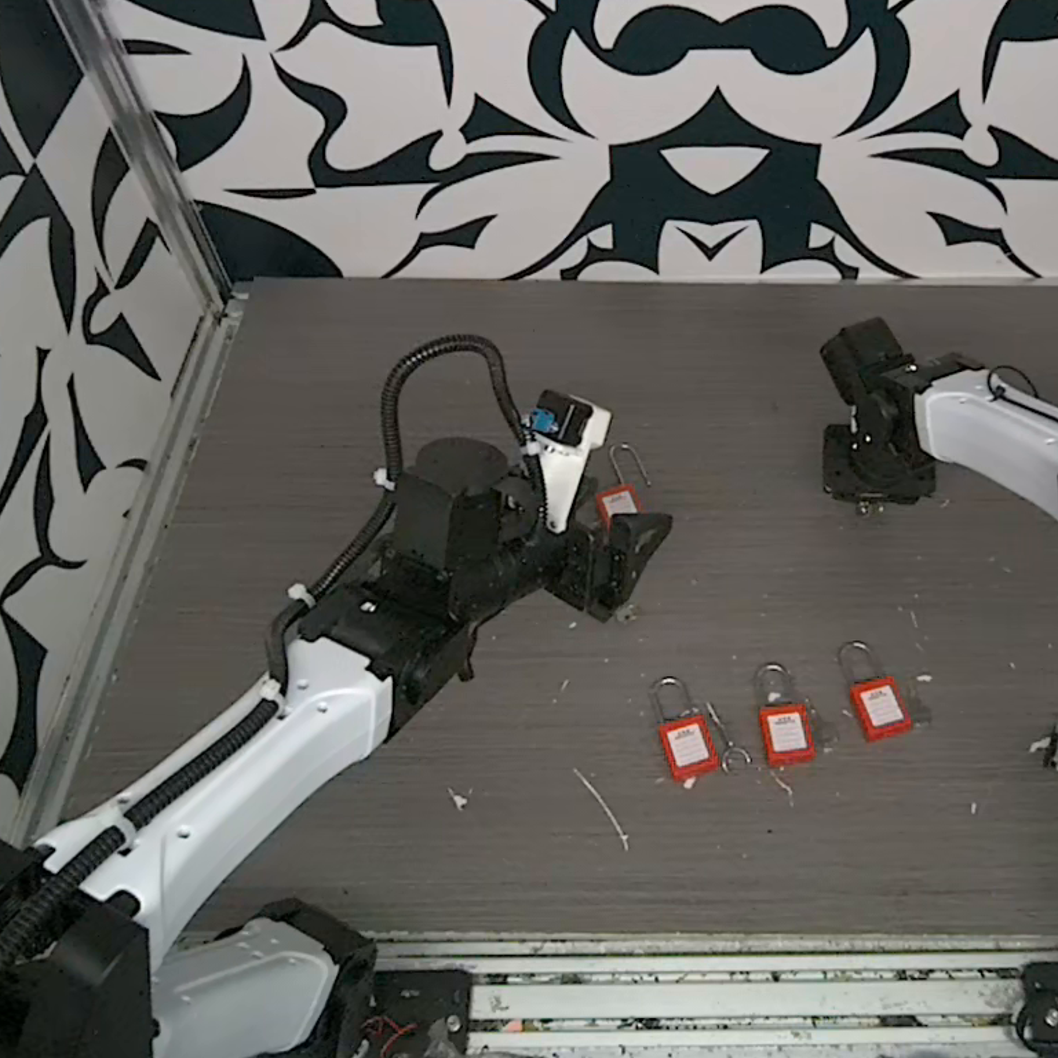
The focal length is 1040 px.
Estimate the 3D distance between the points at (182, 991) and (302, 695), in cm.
14.9
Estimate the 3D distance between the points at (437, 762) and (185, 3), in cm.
75.4
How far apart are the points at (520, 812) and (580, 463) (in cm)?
33.0
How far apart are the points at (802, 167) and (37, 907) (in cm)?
97.8
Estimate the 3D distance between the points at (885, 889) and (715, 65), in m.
0.776
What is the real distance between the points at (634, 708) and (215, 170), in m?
0.747
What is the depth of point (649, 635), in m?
0.961
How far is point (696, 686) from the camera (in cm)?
92.5
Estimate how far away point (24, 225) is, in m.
0.927
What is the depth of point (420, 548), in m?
0.629
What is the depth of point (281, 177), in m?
1.162
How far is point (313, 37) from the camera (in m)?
1.044
